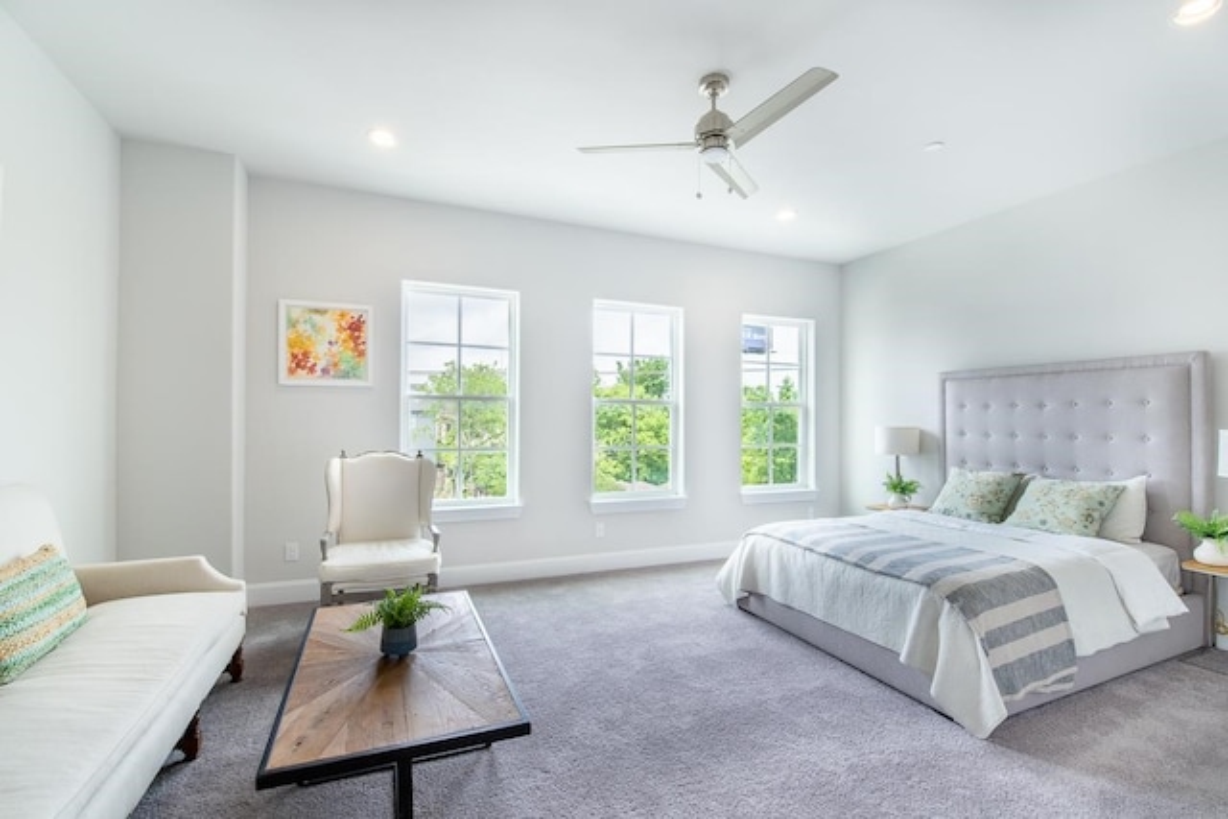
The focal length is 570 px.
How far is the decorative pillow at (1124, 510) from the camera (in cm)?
332.6
